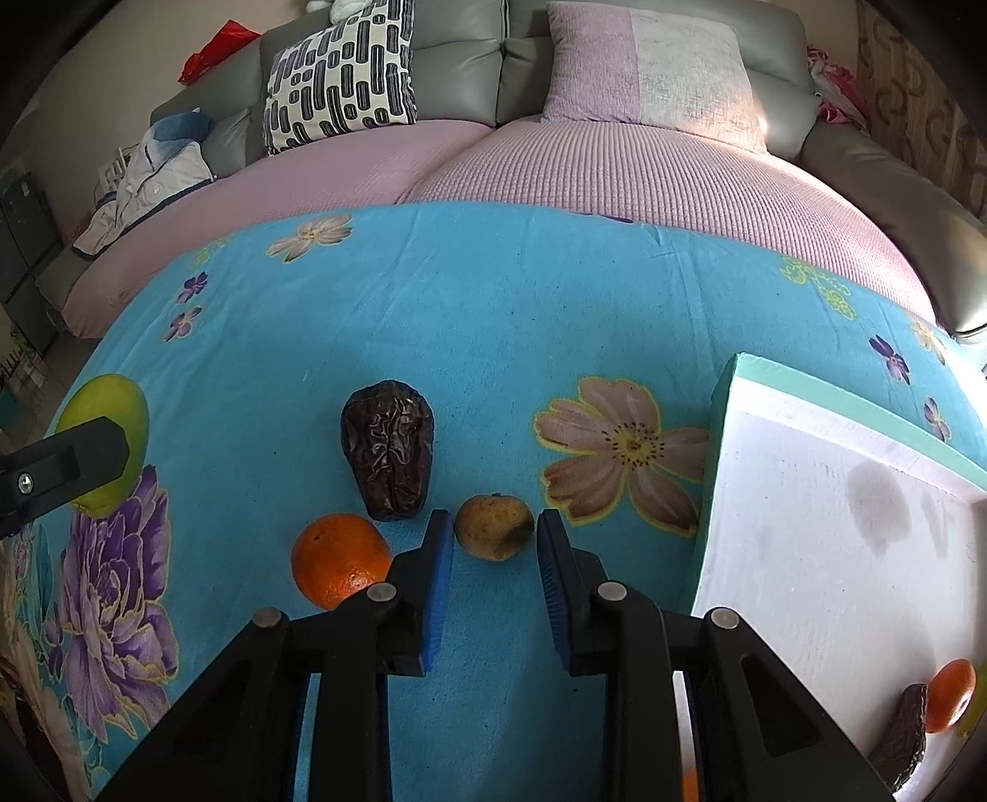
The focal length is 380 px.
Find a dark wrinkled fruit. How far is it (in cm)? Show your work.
Location: (388, 424)
Edge pixels: (343, 450), (432, 450)
Size in the image = 432 - 343 = 89 px
True size ≈ 3.4 cm
Depth = focal length × true size / size in the image = 380 × 3.4 / 89 = 14.5 cm
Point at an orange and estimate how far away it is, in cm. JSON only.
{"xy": [340, 553], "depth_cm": 10.8}
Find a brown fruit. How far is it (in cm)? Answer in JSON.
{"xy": [491, 527], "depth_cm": 11.8}
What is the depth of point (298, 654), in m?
0.060
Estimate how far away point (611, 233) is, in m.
0.238
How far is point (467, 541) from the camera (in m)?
0.122
